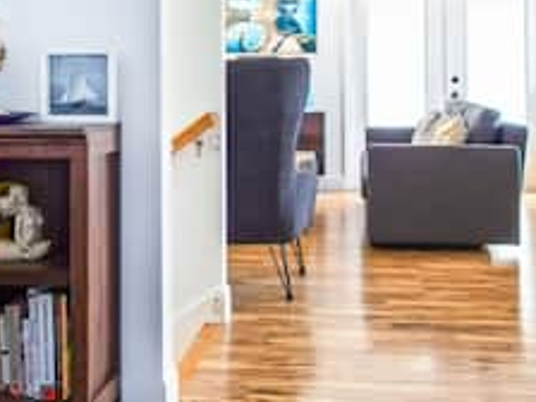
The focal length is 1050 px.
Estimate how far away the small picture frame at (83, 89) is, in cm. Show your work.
Edge pixels: (41, 85), (117, 85)
True span ≈ 20.1 cm
Span in the image = 117 − 41 = 76 px
Distance = focal length × true span / span in the image = 1050 × 20.1 / 76 = 277.7 cm
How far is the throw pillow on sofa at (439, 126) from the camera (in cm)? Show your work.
Edge pixels: (415, 128), (468, 130)
True span ≈ 33.3 cm
Span in the image = √((468 − 415)² + (130 − 128)²) = 53 px
Distance = focal length × true span / span in the image = 1050 × 33.3 / 53 = 659.7 cm
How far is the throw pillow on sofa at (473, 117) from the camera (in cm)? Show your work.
Edge pixels: (448, 111), (499, 111)
True span ≈ 31.9 cm
Span in the image = 499 − 448 = 51 px
Distance = focal length × true span / span in the image = 1050 × 31.9 / 51 = 656.8 cm
